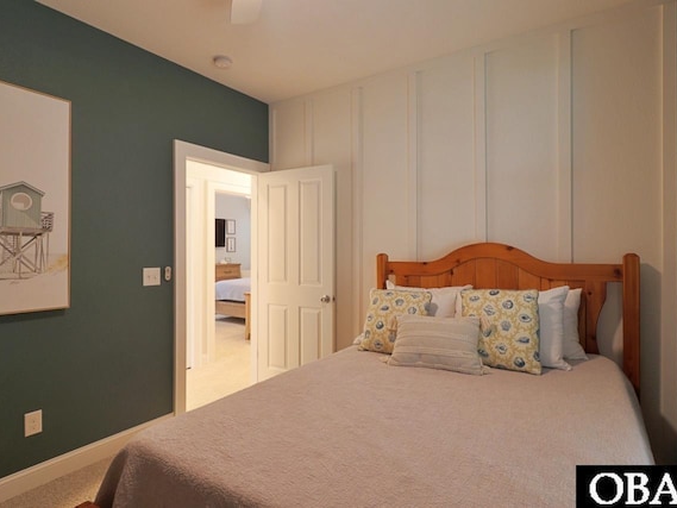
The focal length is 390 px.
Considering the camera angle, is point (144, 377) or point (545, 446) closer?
point (545, 446)

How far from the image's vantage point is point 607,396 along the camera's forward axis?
163cm

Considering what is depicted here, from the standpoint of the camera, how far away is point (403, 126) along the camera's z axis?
303cm

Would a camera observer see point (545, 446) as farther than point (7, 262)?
No

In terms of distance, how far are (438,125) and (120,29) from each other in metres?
2.19

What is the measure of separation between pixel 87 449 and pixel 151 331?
0.78 meters

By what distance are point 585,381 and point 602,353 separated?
2.14ft

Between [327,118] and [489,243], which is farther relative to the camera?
[327,118]

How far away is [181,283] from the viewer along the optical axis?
116 inches

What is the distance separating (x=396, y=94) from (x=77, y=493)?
3.29m

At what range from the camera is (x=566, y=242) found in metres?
2.43

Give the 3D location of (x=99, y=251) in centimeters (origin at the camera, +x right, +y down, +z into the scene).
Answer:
(-151, -1, 248)

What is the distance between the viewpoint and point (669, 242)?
2163 millimetres

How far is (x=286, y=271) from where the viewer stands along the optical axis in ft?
11.4

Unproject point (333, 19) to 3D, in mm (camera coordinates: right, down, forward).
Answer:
(-29, -1411, 2365)

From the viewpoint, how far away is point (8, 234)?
81.5 inches

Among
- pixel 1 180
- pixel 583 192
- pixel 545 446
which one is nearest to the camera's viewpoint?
pixel 545 446

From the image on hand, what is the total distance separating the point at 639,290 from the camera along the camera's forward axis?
2178mm

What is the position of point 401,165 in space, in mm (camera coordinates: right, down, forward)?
(490, -684, 3054)

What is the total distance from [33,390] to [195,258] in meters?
2.37

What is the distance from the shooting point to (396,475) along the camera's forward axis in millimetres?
1096

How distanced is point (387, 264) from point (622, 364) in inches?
61.5

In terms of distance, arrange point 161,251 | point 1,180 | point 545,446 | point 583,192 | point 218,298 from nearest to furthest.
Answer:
1. point 545,446
2. point 1,180
3. point 583,192
4. point 161,251
5. point 218,298
